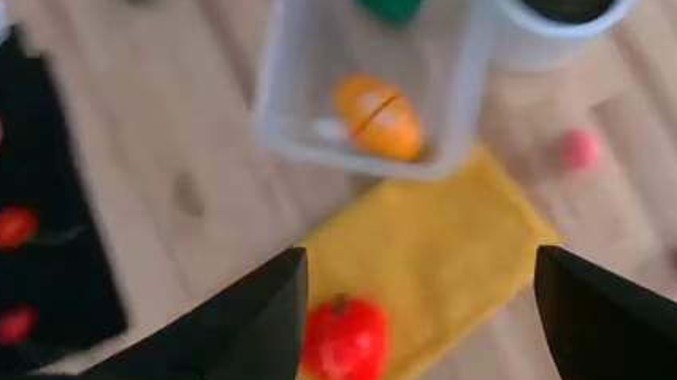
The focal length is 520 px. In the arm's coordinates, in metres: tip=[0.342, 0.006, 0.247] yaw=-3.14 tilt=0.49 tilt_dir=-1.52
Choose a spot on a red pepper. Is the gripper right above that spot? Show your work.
Red pepper: at (344, 342)
Spot straight below the gripper: (405, 253)
Gap right in the picture ≈ -0.037 m
Gap up in the picture ≈ -0.053 m
Picture right, in the arm's axes = (cos(yaw), sin(yaw)) = (cos(-3.14), sin(-3.14)) = (-1.000, -0.002)
Picture up, in the arm's axes = (-sin(yaw), cos(yaw)) = (0.002, -1.000)
Move = gap right * picture right + gap up * picture up = -0.037 * (-1.000, -0.002) + (-0.053) * (0.002, -1.000) = (0.037, 0.053) m
Target = tip + move = (0.342, 0.006) + (0.037, 0.053) = (0.379, 0.059) m
Length of the move = sqrt(0.037^2 + 0.053^2) = 0.065 m
Lined up (within 0.02 m)? 0.065 >= 0.02, so no
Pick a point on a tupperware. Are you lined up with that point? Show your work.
Tupperware: at (370, 37)
Spot straight below the gripper: (405, 253)
Gap right in the picture ≈ -0.026 m
Gap up in the picture ≈ 0.157 m
Picture right, in the arm's axes = (cos(yaw), sin(yaw)) = (cos(-3.14), sin(-3.14)) = (-1.000, -0.002)
Picture up, in the arm's axes = (-sin(yaw), cos(yaw)) = (0.002, -1.000)
Move = gap right * picture right + gap up * picture up = -0.026 * (-1.000, -0.002) + 0.157 * (0.002, -1.000) = (0.026, -0.157) m
Target = tip + move = (0.342, 0.006) + (0.026, -0.157) = (0.368, -0.151) m
Length of the move = sqrt(0.026^2 + (-0.157)^2) = 0.159 m
Lined up (within 0.02 m)? 0.159 >= 0.02, so no
